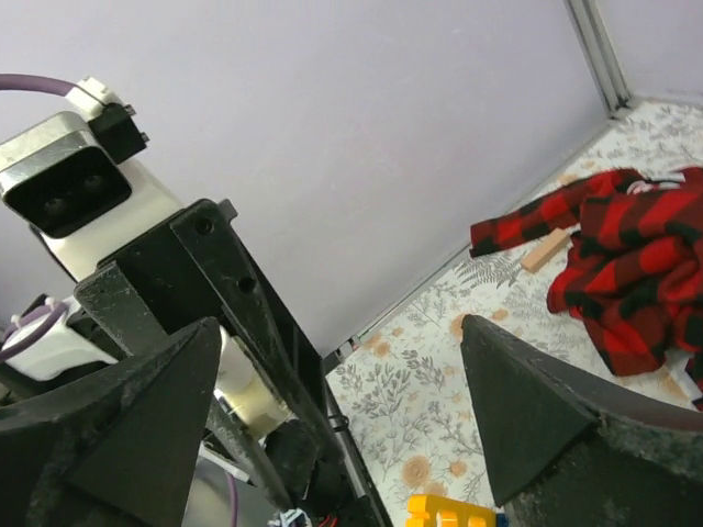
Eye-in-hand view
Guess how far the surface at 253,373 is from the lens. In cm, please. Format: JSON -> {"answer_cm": 18.8}
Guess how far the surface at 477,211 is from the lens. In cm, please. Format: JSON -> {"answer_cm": 88.6}
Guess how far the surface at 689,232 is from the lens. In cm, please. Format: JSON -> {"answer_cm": 40.0}
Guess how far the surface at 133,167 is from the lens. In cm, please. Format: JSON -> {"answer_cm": 21.3}
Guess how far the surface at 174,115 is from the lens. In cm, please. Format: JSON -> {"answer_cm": 66.7}
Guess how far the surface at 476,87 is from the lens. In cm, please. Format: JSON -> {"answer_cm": 78.8}
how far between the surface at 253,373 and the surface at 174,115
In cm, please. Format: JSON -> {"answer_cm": 58.1}
